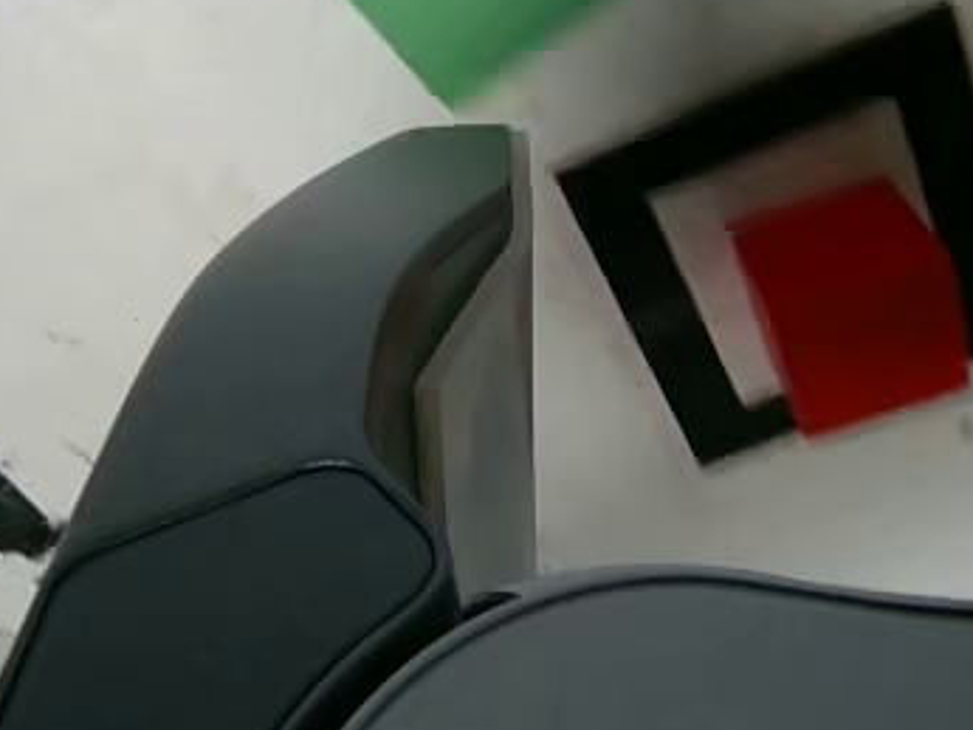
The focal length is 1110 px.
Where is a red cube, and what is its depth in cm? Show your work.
Position in the image: (853, 283)
Opposite edges: (824, 195), (893, 410)
Size in the image = √((893 − 824)² + (410 − 195)²) = 226 px
Physical size ≈ 5.2 cm
Distance = focal length × physical size / size in the image = 1110 × 5.2 / 226 = 25.5 cm
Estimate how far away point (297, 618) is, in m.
0.067
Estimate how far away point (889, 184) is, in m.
0.258
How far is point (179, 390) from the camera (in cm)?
8.3
